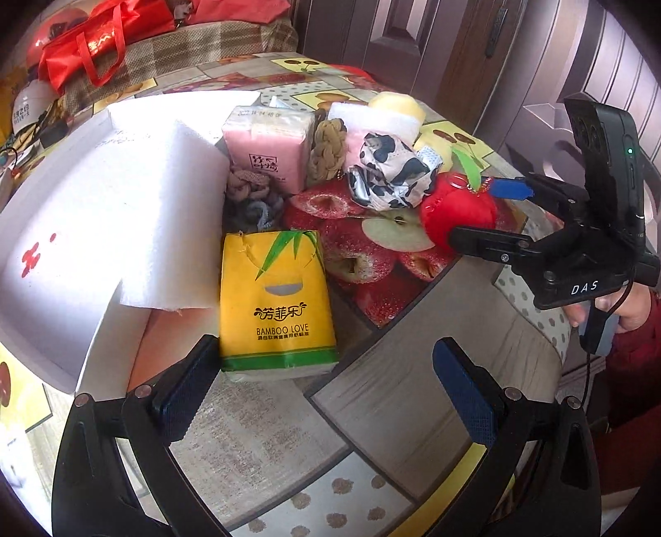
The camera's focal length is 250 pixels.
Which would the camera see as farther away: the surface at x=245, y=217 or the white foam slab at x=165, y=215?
the surface at x=245, y=217

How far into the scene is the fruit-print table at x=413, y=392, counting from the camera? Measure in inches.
4.9 inches

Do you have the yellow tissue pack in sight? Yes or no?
yes

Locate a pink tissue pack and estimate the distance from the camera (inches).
x=268, y=144, 5.3 inches

